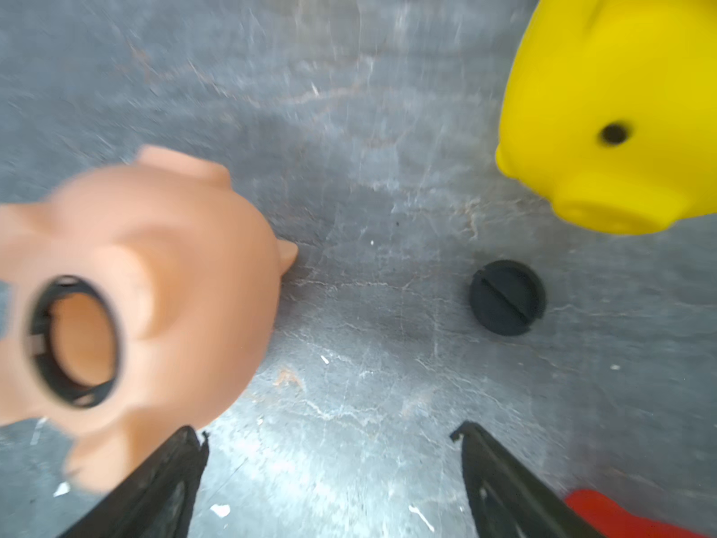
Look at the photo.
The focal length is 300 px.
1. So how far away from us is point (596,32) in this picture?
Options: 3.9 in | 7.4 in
3.9 in
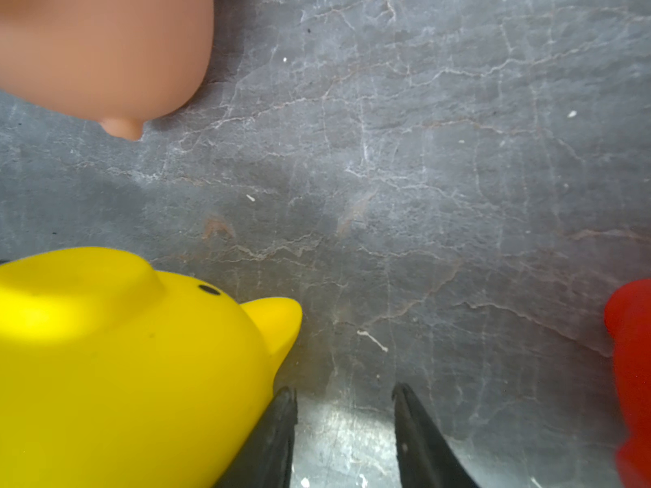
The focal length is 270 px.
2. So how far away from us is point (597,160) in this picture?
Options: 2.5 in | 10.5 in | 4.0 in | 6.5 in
4.0 in
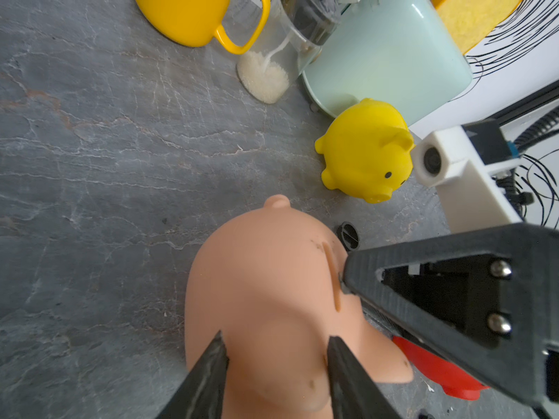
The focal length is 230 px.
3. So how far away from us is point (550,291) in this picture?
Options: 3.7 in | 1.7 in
3.7 in
